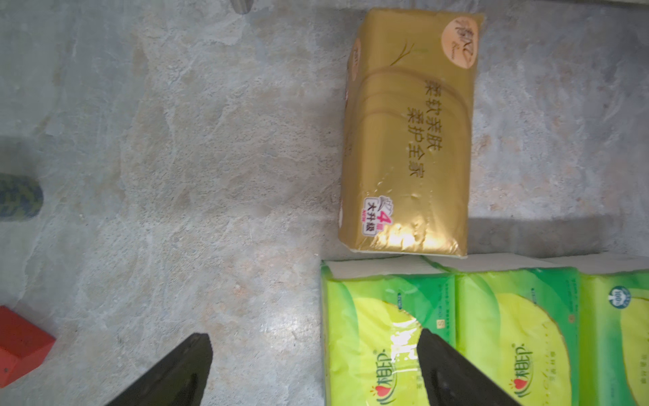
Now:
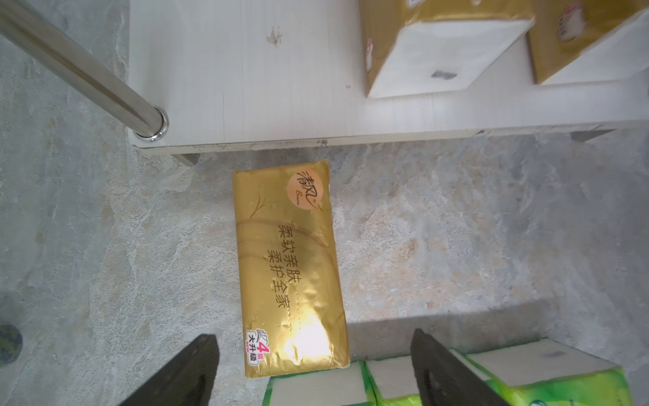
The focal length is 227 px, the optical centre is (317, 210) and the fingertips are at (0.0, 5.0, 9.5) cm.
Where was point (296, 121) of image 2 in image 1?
out of view
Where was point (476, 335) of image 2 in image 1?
[535, 243]
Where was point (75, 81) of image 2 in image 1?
out of view
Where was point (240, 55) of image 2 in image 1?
out of view
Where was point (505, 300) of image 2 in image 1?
[570, 212]
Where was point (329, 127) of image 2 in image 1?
out of view
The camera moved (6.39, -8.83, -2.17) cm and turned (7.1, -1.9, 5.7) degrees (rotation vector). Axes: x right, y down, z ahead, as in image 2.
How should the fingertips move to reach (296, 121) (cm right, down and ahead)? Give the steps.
Match in image 1: out of view, so can't triangulate
Estimated depth ≈ 19.4 cm
Right of the camera ≈ -1.7 cm
Down from the camera ≈ -7.1 cm
From the fingertips = (right, down, depth) - fingertips = (-1.7, -7.1, 19.4) - (0.0, 5.0, 9.5) = (-1.7, -12.1, 9.9) cm
Between the fingers? no
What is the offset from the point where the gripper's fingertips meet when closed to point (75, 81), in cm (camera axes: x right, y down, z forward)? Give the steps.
Match in image 1: out of view, so can't triangulate
Estimated depth ≈ 12.9 cm
Right of the camera ≈ -13.7 cm
Down from the camera ≈ -6.9 cm
From the fingertips = (right, down, depth) - fingertips = (-13.7, -6.9, 12.9) - (0.0, 5.0, 9.5) = (-13.7, -11.9, 3.4) cm
Between the fingers? no
